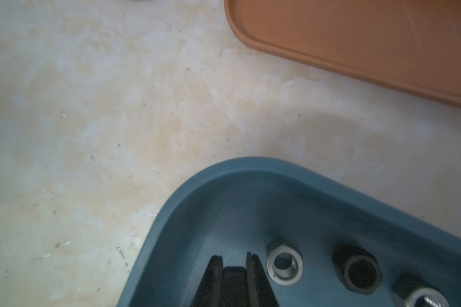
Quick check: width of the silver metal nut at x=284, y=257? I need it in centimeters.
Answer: About 2.4cm.
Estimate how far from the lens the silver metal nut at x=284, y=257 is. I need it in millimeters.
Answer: About 131mm.
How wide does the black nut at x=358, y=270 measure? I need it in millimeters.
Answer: About 25mm.
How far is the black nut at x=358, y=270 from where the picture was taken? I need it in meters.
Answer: About 0.120m.
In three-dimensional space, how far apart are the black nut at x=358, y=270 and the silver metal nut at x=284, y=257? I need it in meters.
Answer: About 0.047m.
